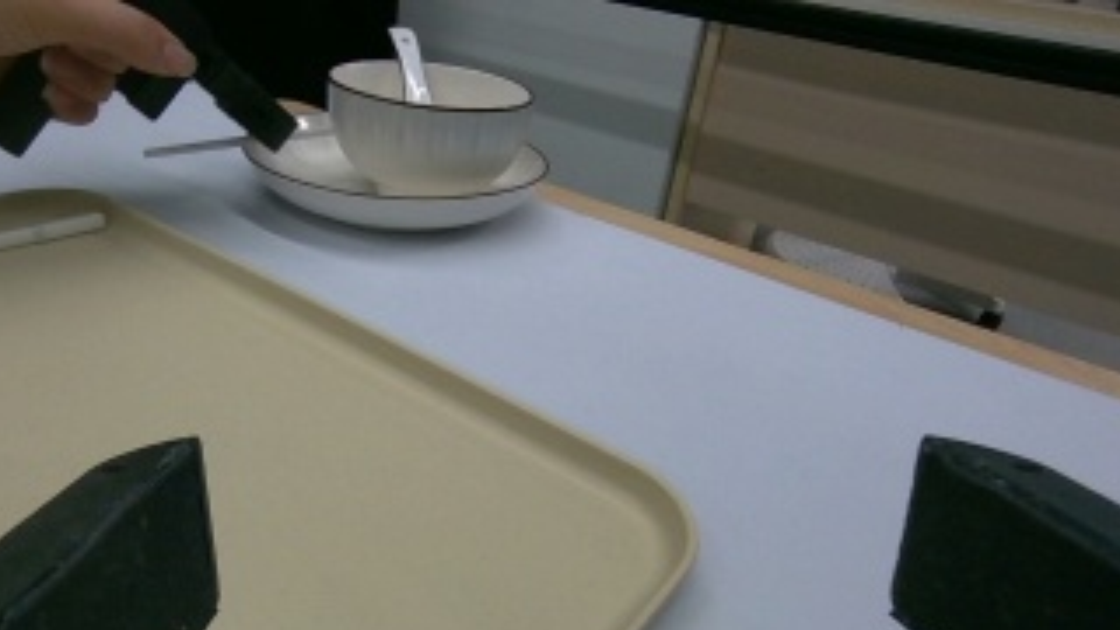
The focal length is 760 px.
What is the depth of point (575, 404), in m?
0.298
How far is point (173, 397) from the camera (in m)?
0.270
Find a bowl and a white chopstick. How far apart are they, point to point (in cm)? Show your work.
Bowl: at (442, 148), depth: about 39.2 cm
White chopstick: at (85, 222), depth: about 37.3 cm
Difference across the image: about 18.0 cm
Depth difference = 39.2 - 37.3 = 1.9 cm
Total distance = sqrt(difference across the image^2 + depth difference^2) = sqrt(18.0^2 + 1.9^2) = 18.1 cm
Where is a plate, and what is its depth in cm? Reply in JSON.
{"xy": [393, 215], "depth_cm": 39.1}
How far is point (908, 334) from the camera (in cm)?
38.6
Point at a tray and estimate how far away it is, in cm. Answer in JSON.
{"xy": [456, 551], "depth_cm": 22.2}
